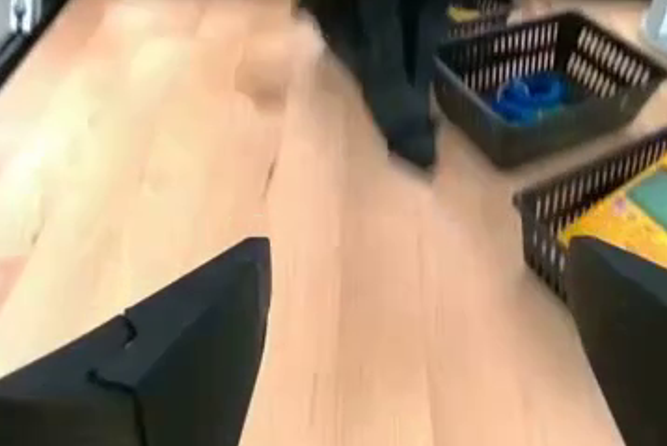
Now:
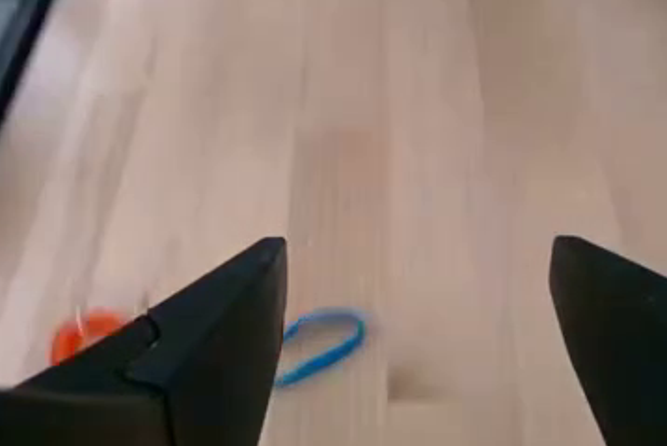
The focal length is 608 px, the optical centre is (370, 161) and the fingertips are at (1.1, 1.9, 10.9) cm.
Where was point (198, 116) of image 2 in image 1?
[76, 288]
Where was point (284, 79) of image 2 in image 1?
[163, 269]
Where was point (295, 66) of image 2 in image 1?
[176, 258]
